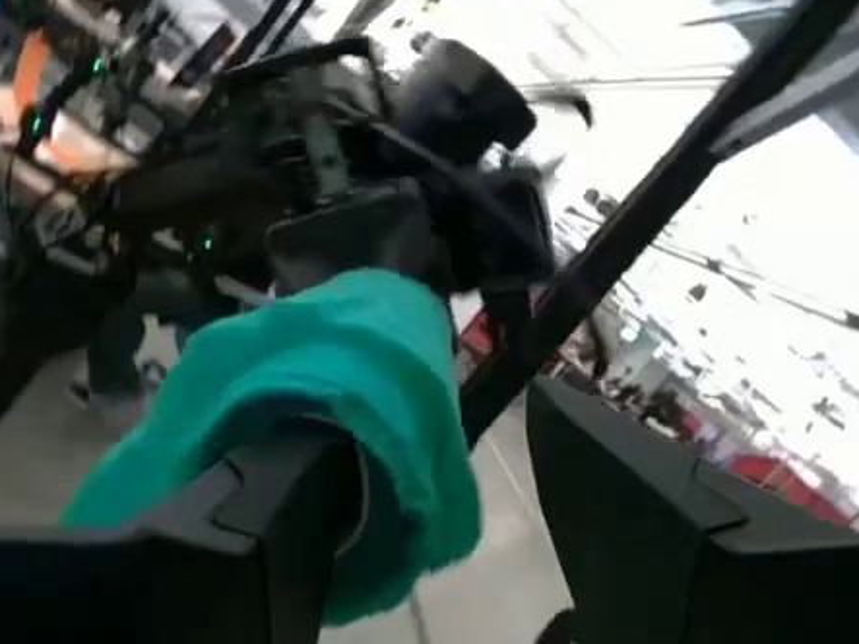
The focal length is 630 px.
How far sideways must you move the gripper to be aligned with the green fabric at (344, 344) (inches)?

Just about 0.6 in to the left.

